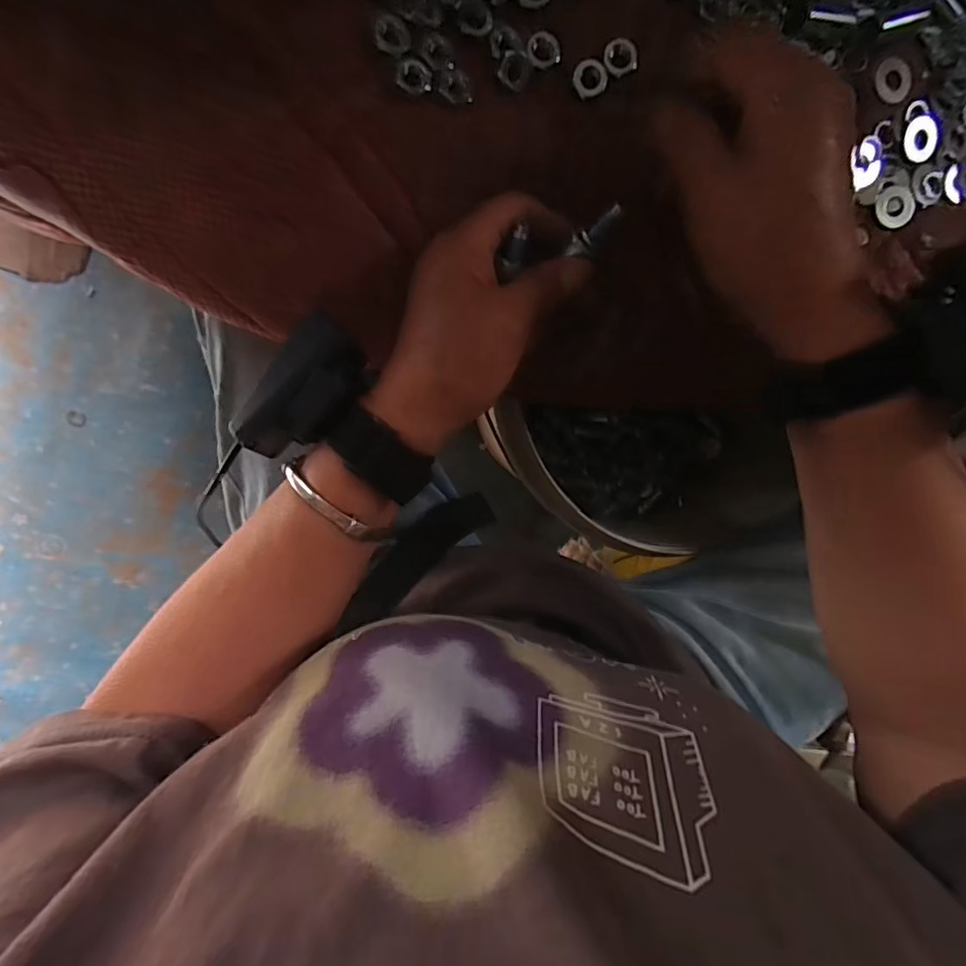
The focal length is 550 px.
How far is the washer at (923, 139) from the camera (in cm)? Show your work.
Opposite edges: (921, 115), (920, 163)
Physical span: about 2.6 cm
Apparent span = sqrt((921 - 920)^2 + (163 - 115)^2) = 48 px
Distance from the camera = focal length * physical span / apparent span = 550 * 2.6 / 48 = 29.8 cm
